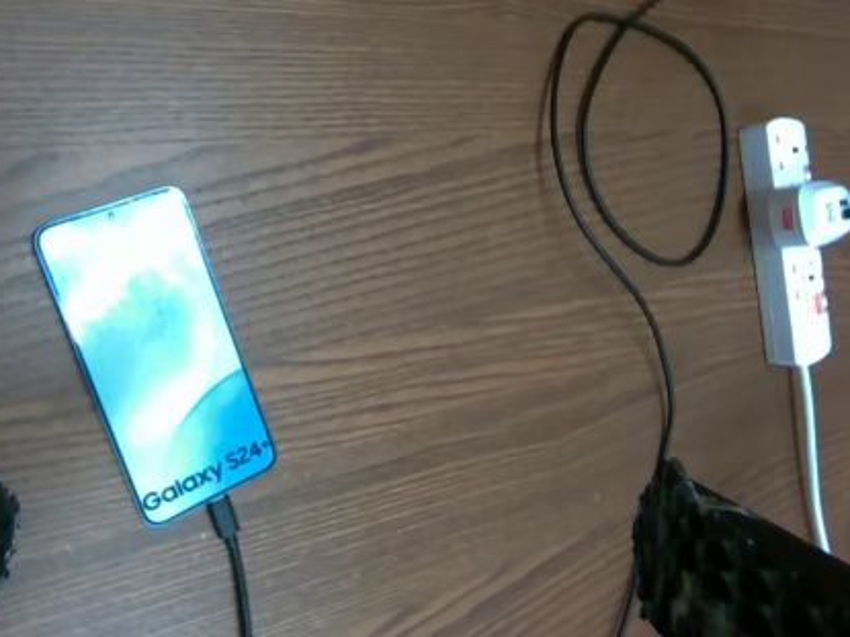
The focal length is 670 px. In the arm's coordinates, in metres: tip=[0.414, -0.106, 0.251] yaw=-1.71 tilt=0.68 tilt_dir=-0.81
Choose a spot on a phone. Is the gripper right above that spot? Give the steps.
Phone: pixel (130, 275)
Where the gripper would land: (94, 367)
Error right in the picture: about 0.015 m
Error up in the picture: about 0.045 m
Picture right, in the arm's axes = (cos(yaw), sin(yaw)) = (cos(-1.71), sin(-1.71)) = (-0.139, -0.990)
Picture up, in the arm's axes = (-sin(yaw), cos(yaw)) = (0.990, -0.139)
Move = error right * picture right + error up * picture up = 0.015 * (-0.139, -0.990) + 0.045 * (0.990, -0.139) = (0.042, -0.021) m
New position = tip + move = (0.414, -0.106) + (0.042, -0.021) = (0.456, -0.127) m
Length of the move = sqrt(0.042^2 + (-0.021)^2) = 0.047 m
Lined up (within 0.02 m)? 0.047 >= 0.02, so no
